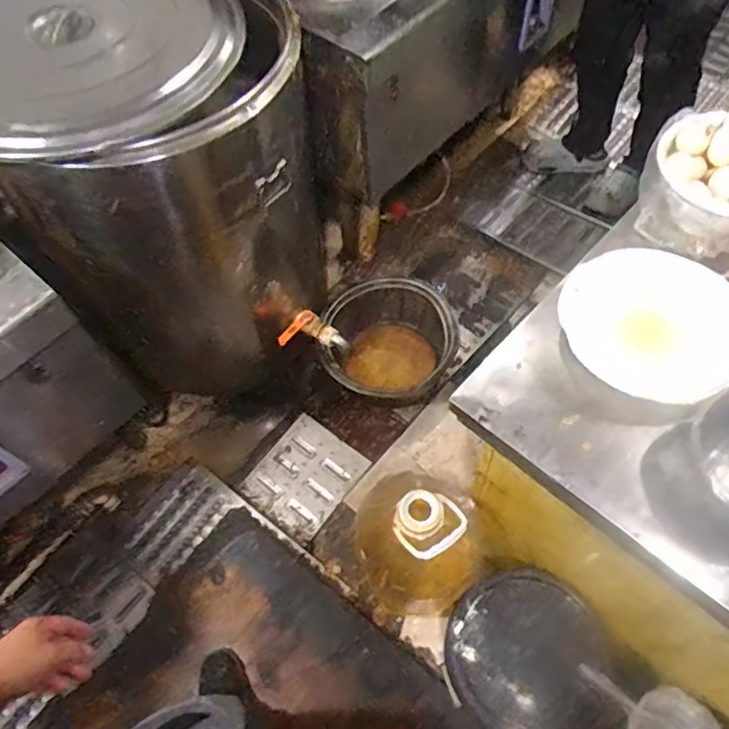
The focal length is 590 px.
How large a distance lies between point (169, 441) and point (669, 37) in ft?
6.36

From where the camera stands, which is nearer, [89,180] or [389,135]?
[89,180]

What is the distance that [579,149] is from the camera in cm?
213.0

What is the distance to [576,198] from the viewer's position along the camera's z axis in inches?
80.19

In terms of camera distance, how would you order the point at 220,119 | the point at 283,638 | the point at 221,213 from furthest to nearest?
the point at 283,638
the point at 221,213
the point at 220,119

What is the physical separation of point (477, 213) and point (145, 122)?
132.5 centimetres

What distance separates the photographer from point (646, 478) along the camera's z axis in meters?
0.73

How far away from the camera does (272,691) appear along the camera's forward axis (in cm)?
137.0

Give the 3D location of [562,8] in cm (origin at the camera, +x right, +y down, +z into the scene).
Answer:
(58.5, -104.7, 174.4)

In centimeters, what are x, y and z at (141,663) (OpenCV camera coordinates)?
(-52.7, 70.9, 140.2)

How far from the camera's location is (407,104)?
1.44 m

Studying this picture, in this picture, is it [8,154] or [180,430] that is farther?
[180,430]

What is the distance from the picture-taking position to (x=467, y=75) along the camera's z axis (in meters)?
1.58

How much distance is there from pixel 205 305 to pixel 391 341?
1.816ft

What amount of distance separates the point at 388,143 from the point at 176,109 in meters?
0.63

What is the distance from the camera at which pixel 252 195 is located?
1173mm

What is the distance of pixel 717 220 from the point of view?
815 mm

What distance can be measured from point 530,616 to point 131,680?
0.94 m

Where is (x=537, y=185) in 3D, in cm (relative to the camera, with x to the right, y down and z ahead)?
(61.4, -63.2, 208.8)

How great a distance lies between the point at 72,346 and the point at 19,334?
0.10m

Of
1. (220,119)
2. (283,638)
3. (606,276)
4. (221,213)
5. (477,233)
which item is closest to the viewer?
(606,276)

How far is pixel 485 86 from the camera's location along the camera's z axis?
1749 mm

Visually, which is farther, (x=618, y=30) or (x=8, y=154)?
(x=618, y=30)
